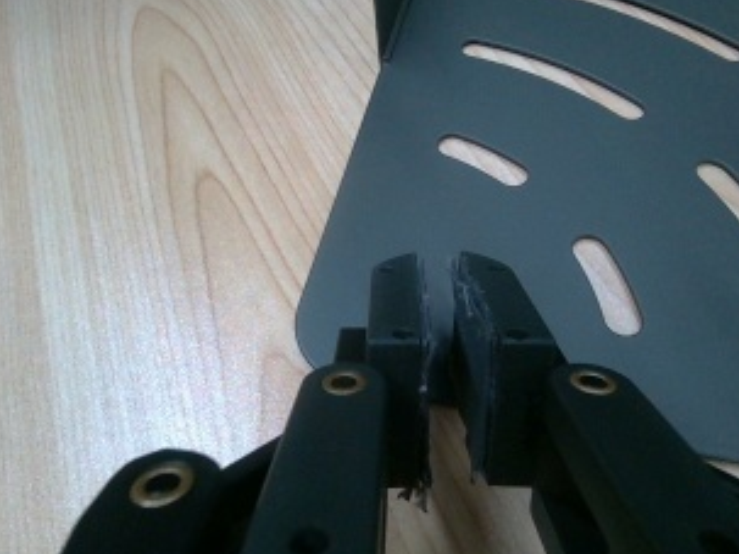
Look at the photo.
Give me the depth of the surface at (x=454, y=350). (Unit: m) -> It's 0.092 m away.
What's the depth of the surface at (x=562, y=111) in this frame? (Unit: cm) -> Roughly 14.4 cm.
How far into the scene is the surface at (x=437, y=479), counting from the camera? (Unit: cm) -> 9.9 cm from the camera.
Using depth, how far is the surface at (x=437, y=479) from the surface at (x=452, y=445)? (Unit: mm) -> Around 9 mm.
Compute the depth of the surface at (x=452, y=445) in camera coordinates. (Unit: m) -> That's 0.095 m.
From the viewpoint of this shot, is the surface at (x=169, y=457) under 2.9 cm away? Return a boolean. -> False
